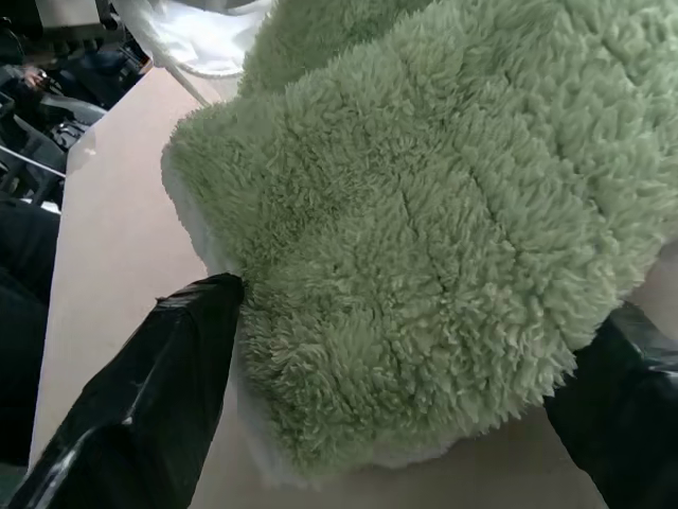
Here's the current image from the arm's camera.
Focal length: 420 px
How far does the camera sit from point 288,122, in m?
The camera is 0.092 m from point 288,122.
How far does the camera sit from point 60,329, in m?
The camera is 0.265 m from point 60,329.
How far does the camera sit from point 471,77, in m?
The camera is 0.072 m from point 471,77.
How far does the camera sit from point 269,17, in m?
The camera is 0.103 m from point 269,17.
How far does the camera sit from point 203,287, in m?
The camera is 0.079 m from point 203,287.
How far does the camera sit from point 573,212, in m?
The camera is 0.061 m from point 573,212.
